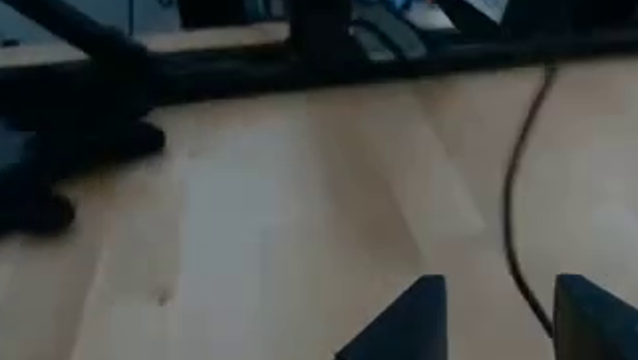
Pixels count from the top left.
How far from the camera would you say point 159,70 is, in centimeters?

53.8 cm

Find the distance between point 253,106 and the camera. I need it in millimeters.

532 mm

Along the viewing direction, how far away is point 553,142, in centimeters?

44.0 cm

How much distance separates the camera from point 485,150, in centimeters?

43.8 cm

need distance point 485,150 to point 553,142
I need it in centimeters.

5.1 cm

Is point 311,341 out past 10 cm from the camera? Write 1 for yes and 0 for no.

1

